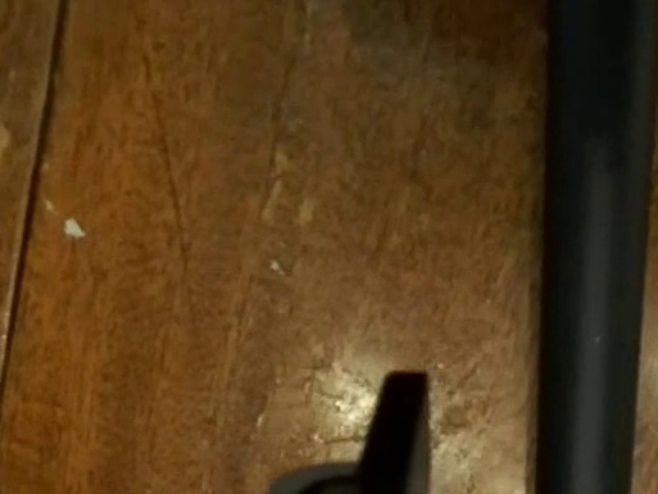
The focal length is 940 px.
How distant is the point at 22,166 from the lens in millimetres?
246

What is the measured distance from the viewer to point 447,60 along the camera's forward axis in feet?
0.738

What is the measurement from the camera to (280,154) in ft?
0.775

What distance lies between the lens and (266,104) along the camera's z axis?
0.767ft

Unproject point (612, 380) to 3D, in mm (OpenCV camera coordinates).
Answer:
(67, 32, 215)

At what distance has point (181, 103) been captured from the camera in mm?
236

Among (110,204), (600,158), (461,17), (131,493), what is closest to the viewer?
(600,158)

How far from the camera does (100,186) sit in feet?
0.802

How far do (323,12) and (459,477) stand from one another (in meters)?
0.125

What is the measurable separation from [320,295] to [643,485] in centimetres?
10.2

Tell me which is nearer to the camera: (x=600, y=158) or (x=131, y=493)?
(x=600, y=158)

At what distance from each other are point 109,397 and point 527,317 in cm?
11.1

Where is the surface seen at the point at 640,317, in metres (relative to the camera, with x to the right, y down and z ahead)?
(0.074, 0.017, 0.214)

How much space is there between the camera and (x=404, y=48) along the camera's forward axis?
0.226 metres

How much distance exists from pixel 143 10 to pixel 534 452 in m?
0.147

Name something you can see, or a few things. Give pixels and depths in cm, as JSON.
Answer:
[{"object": "black pole", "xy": [595, 271], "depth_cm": 20.5}]

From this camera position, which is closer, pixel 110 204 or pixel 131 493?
pixel 110 204

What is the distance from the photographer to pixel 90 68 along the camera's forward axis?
23.8 centimetres
